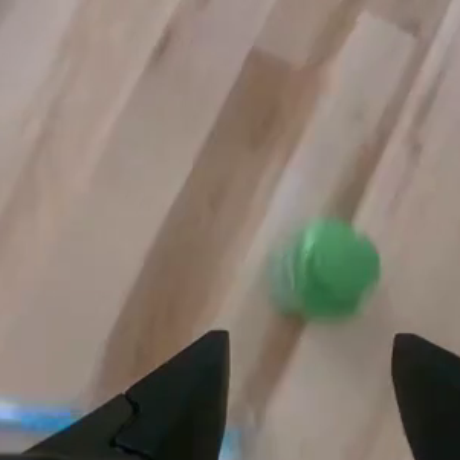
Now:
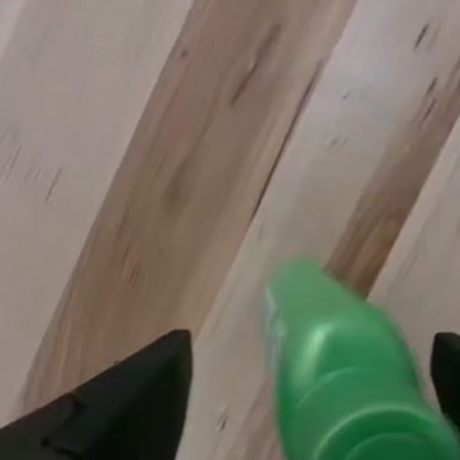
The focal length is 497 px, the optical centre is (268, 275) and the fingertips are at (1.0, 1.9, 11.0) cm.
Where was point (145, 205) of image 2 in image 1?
[197, 209]
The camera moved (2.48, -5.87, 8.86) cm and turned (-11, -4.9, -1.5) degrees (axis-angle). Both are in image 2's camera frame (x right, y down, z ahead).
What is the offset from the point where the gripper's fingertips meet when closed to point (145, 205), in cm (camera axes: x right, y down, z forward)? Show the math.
Same point in image 1: (197, 209)
Lens distortion: small
With the camera's turn undone = (197, 209) rotated by (11, 4.9, 1.5) degrees = (241, 108)
Shift in y = 108 - 205 = -97 px
Pixels from centre = 108 - 275 = -167 px
Depth = (focal length × move down - pixels from centre × move ahead) / shift = (497 × (-5.87) - (-167) × 8.86) / (-97) = (-2917.39 - (-1479.62)) / (-97) = -1437.77 / (-97) = 14.8 cm
Right of the camera = (x - centre x) × depth / focal length = (145 - 268) × 14.8 / 497 = -3.7 cm
Down from the camera = (y - centre y) × depth / focal length = (205 - 275) × 14.8 / 497 = -2.1 cm
Offset = (right, down, depth) - fingertips = (-3.7, -2.1, 14.8) - (1.0, 1.9, 11.0) = (-4.7, -4.0, 3.8) cm
If I closed now, would that point be between the fingertips? no
